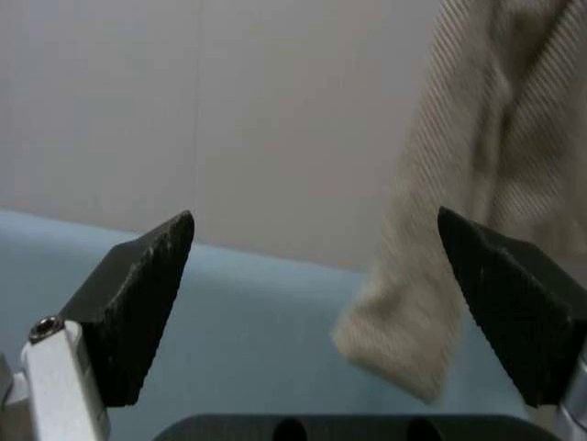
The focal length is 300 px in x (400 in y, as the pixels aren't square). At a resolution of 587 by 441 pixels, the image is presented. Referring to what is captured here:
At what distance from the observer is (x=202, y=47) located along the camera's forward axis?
673mm

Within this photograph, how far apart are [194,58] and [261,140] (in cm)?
20.9

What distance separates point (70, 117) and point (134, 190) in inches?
8.56

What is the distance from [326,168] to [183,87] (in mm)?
370

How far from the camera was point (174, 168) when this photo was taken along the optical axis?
74.5 cm

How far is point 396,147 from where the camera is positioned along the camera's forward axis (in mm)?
603

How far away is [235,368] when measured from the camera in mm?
593

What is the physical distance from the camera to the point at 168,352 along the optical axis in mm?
631

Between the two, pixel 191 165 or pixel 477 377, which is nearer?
pixel 477 377

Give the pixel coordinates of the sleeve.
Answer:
[430, 277]

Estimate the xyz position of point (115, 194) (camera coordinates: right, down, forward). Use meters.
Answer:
(-0.467, -0.055, 0.780)

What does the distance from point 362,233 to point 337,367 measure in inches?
8.70

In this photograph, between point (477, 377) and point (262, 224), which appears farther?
point (262, 224)

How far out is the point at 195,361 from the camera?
0.615m

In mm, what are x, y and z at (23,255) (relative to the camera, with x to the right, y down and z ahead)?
(-649, 62, 710)

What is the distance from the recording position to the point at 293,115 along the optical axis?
658 millimetres

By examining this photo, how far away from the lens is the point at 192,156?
0.735 metres
